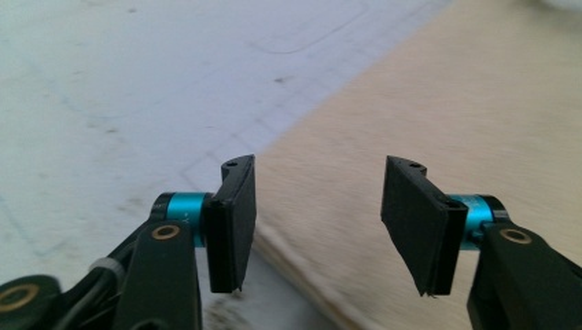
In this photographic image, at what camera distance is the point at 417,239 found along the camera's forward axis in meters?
0.080

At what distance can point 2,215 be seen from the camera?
0.462ft

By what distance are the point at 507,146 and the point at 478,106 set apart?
38 millimetres

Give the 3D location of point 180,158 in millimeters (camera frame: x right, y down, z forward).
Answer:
(-63, -4, 169)

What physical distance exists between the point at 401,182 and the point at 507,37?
28.7cm

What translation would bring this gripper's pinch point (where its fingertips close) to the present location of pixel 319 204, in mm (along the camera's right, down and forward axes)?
(5, 13, 45)

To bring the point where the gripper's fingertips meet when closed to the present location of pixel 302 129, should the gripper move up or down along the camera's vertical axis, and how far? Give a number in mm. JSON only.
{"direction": "up", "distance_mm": 30}

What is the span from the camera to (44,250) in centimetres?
13.3

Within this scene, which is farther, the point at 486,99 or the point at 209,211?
the point at 486,99

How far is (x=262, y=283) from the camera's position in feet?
0.436

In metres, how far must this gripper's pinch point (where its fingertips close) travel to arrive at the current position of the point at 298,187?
0.051

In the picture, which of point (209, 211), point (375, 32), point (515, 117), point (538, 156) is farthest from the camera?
point (375, 32)

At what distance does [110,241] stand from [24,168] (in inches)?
2.72

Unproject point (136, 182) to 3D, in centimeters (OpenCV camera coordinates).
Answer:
(-8.2, 0.9, 15.8)

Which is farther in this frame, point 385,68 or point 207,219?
point 385,68

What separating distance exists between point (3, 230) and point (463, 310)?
21.1 centimetres

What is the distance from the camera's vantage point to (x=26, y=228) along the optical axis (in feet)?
0.453

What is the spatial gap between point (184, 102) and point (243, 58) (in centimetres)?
6.3

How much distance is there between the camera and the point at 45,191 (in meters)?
0.150

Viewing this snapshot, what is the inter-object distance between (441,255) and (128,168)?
156 millimetres

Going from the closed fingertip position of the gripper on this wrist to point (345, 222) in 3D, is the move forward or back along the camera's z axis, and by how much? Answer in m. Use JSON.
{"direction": "forward", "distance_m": 0.041}

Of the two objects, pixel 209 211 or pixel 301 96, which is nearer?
pixel 209 211

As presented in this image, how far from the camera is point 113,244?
0.137m

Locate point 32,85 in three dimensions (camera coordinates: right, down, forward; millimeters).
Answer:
(-169, -52, 193)

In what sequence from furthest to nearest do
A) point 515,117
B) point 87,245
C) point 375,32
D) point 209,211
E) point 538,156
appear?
point 375,32
point 515,117
point 538,156
point 87,245
point 209,211

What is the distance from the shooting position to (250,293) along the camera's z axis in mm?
130

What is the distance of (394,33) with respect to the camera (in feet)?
0.893
